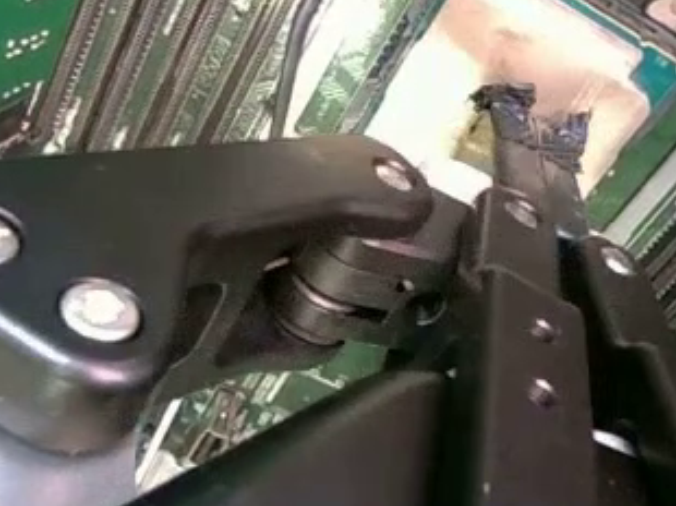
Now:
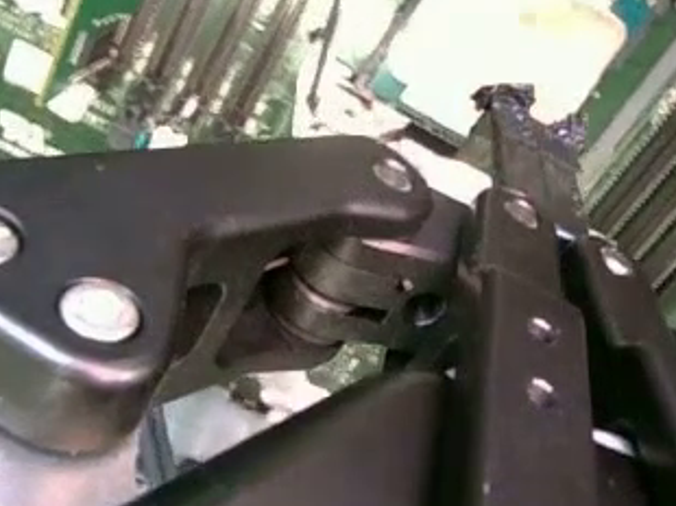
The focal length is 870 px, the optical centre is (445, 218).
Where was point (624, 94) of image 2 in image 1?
[645, 173]
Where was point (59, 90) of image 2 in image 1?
out of view
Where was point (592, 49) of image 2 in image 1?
[606, 124]
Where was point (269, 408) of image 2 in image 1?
out of view
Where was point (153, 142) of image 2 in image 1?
hidden
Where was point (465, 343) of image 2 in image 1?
on the gripper
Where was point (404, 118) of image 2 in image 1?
hidden
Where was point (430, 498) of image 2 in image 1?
on the gripper
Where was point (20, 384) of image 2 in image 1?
on the gripper
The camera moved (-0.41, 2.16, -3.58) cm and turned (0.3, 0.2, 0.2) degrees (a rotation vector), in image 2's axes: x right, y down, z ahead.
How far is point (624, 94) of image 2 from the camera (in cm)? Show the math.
Same point in image 1: (645, 173)
Lens distortion: small
With the camera's turn undone = (645, 173) rotated by (-0.3, -0.2, -0.2) degrees = (642, 177)
Disparity in y = 177 - 94 = 83 px
Pixels from centre = 177 - 218 = -41 px
Depth = (focal length · move down - pixels from centre · move ahead) / disparity = (870 · 2.16 - (-41) · (-3.58)) / 83 = (1879.2 - 146.78) / 83 = 1732.42 / 83 = 20.9 cm
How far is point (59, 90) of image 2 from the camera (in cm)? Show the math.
Same point in image 1: out of view, so can't triangulate
Estimated depth ≈ 18.7 cm
